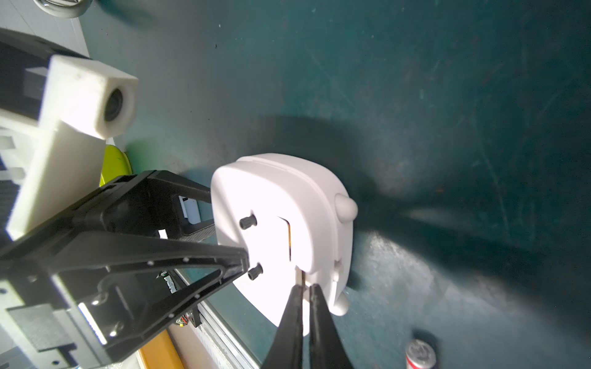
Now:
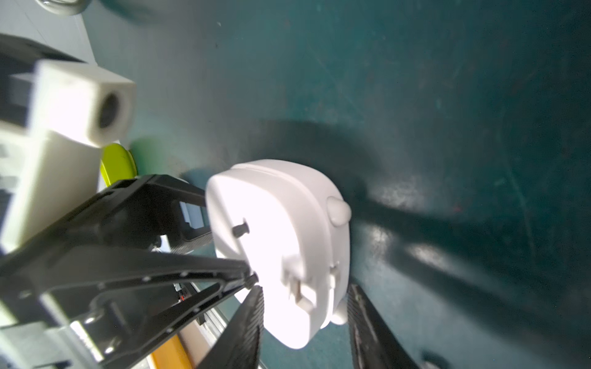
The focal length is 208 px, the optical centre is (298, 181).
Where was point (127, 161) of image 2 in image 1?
[123, 163]
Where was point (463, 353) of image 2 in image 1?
[449, 327]
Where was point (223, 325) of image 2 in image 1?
[221, 326]
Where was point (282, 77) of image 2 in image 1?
[279, 74]
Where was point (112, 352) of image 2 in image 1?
[116, 336]
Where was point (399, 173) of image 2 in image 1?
[388, 160]
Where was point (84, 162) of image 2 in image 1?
[90, 154]
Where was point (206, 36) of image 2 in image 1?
[206, 37]
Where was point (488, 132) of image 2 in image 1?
[464, 119]
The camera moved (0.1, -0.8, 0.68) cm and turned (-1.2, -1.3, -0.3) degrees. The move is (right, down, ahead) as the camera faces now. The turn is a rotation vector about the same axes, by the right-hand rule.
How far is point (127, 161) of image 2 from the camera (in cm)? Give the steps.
In image 1: (123, 163)
Lens distortion: small
With the camera's turn undone = (123, 163) rotated by (1.2, 1.3, 0.3) degrees = (131, 158)
Disparity in x = 131 - 127 = 4 px, too small to triangulate
Depth by eye: about 43.5 cm
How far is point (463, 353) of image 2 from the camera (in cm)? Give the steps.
In image 1: (449, 327)
Lens distortion: small, but non-square pixels can throw off triangulation
Depth by eye: about 9.2 cm
